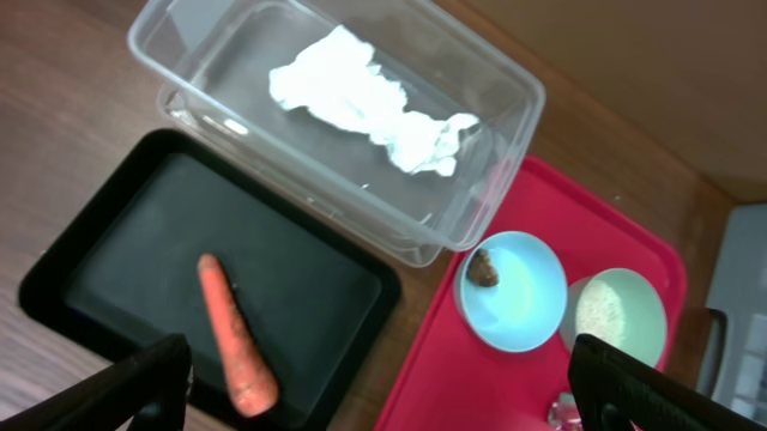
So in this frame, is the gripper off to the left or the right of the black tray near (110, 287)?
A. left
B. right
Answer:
B
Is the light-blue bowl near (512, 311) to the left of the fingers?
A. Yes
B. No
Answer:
B
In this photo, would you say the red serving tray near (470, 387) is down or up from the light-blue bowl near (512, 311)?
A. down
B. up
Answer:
A
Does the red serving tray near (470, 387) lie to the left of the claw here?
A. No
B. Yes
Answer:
A
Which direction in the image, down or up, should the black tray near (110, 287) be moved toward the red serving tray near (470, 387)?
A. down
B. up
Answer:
A
